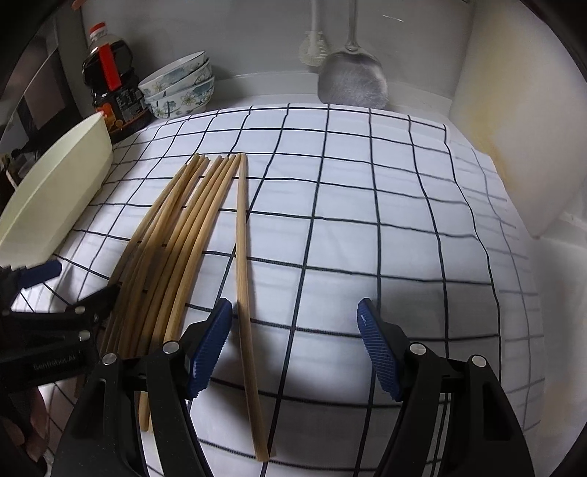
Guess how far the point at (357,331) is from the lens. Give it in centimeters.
11.2cm
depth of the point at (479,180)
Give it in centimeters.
17.9cm
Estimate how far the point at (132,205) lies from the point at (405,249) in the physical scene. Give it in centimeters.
24.3cm
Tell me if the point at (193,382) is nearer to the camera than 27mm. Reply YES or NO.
NO
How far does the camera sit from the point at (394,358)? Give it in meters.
0.067m
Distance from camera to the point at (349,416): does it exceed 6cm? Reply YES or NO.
YES
